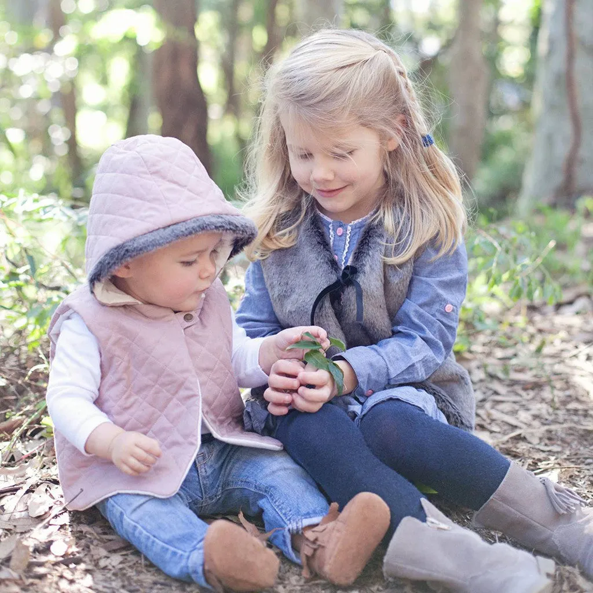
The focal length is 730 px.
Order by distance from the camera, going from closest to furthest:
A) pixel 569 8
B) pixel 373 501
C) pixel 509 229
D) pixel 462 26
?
pixel 373 501 → pixel 509 229 → pixel 569 8 → pixel 462 26

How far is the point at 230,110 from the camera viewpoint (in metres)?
18.9

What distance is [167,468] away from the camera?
7.01ft

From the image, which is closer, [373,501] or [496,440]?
[373,501]

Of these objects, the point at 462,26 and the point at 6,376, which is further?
the point at 462,26

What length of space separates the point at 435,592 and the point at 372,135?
1460mm

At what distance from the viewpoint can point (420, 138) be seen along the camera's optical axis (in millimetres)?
2643

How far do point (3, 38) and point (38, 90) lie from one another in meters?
1.65

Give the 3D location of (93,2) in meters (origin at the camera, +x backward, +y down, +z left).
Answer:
(-8.06, -3.23, 2.23)

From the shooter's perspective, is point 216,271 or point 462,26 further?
point 462,26

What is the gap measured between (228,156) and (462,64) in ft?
27.2

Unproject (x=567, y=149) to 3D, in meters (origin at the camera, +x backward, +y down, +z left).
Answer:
(-7.70, -1.54, -2.84)

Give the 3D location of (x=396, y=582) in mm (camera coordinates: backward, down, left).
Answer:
(-2053, 799, -279)

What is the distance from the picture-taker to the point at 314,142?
8.04ft

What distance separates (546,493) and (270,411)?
2.88ft

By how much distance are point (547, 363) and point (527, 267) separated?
0.57 meters

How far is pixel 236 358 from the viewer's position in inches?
99.2

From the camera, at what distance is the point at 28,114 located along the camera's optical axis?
1116cm

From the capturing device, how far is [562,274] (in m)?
5.33

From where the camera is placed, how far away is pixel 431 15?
19781mm

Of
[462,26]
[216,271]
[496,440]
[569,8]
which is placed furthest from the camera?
[462,26]

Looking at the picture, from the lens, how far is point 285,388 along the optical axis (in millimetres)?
2352

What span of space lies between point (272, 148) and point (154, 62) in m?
5.26
